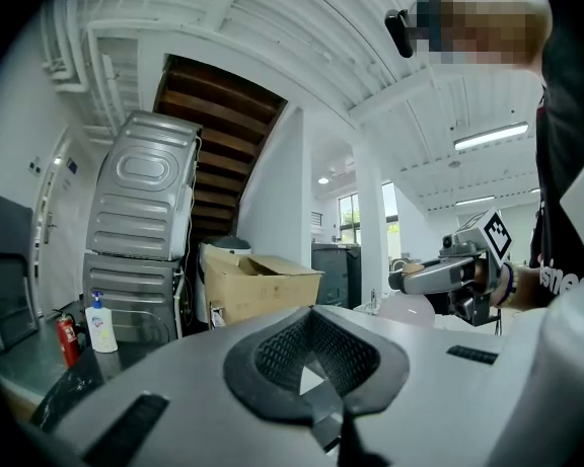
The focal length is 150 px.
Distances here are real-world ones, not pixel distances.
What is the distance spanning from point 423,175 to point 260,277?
11.719 ft

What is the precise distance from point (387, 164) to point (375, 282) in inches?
90.14

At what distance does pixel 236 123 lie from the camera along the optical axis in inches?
54.94

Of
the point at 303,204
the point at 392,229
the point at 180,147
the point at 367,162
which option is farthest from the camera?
the point at 392,229

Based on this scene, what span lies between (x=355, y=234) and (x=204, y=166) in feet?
20.17

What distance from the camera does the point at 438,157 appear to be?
1.97m

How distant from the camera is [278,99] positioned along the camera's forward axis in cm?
137.9

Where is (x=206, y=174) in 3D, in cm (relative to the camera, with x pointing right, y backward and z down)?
(-112.2, -180.9, -75.9)

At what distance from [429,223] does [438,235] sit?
619 millimetres

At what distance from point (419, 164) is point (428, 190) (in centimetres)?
168.9

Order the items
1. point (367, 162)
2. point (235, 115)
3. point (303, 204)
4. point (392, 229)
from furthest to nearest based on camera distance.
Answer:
point (392, 229), point (367, 162), point (235, 115), point (303, 204)

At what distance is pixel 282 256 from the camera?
131.4 centimetres

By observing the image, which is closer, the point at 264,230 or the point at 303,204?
the point at 303,204

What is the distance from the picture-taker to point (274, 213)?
1.54m

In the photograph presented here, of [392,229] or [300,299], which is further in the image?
[392,229]

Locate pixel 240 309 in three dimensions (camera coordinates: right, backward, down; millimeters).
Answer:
(-228, -622, 332)

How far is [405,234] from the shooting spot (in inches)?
213.59

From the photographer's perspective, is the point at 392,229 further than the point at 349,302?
Yes

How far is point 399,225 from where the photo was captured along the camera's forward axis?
18.315 feet

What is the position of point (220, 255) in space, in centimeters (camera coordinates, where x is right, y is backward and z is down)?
(-51.0, -104.4, 15.8)

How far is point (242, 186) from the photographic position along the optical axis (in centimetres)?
207.9

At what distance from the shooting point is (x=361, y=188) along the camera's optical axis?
1709 mm

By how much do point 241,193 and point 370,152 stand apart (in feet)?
6.02
